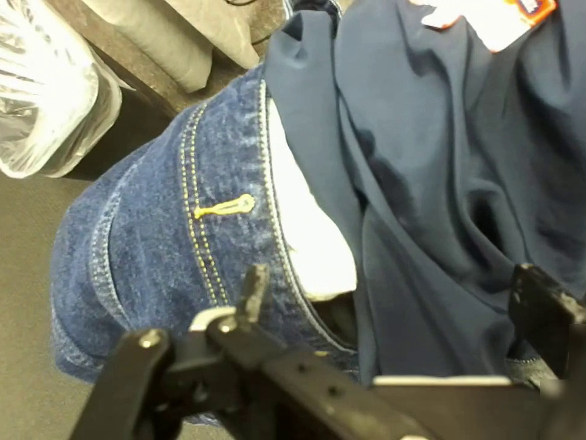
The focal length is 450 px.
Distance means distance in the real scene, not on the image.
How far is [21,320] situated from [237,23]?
1140 millimetres

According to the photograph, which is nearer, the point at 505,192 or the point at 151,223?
the point at 505,192

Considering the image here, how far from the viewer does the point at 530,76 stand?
0.569 feet

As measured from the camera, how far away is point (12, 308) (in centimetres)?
146.0

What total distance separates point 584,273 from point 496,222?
80 millimetres

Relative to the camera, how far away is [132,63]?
4.263 ft

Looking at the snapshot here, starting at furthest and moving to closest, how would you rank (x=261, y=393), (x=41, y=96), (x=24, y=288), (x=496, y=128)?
(x=24, y=288)
(x=41, y=96)
(x=496, y=128)
(x=261, y=393)

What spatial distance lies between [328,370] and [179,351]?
0.042 m

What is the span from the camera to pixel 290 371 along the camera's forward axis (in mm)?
89

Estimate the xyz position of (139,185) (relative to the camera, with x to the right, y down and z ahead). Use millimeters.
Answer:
(-78, -18, 230)

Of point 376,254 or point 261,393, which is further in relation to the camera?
point 376,254

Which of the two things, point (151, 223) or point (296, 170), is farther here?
point (151, 223)

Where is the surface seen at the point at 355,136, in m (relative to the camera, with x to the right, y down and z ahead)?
(0.025, -0.034, 0.180)

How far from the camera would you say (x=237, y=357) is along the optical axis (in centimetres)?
10.2

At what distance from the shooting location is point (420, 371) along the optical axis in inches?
8.03

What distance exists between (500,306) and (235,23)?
1041 mm

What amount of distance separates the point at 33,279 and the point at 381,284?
1.536 meters

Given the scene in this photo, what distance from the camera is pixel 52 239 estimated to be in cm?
144.3

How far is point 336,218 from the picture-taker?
19.4 cm

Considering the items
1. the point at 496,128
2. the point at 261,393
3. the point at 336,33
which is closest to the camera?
the point at 261,393

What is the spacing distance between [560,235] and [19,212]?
1637mm

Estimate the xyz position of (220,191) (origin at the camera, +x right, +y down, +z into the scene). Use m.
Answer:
(-0.033, -0.013, 0.207)

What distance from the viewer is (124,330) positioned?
0.250m
